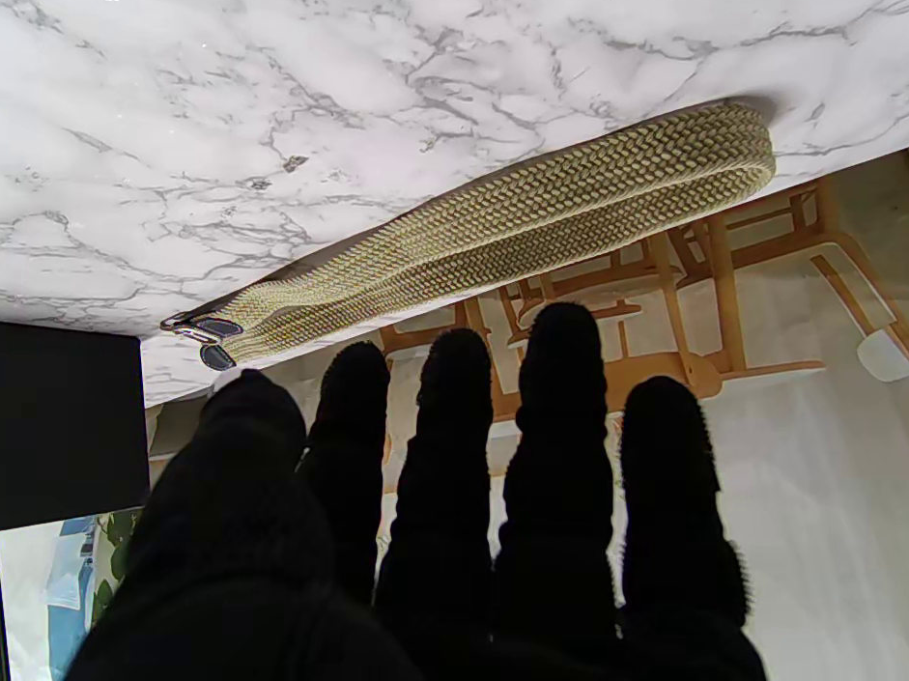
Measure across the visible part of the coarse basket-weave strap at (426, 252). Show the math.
Actual size: about 37.3 cm
Endpoints: (224, 319), (769, 139)
Apparent size = sqrt((769 - 224)^2 + (319 - 139)^2) = 574 px
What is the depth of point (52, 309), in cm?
37.0
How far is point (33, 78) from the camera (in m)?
0.17
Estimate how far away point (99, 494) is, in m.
0.41
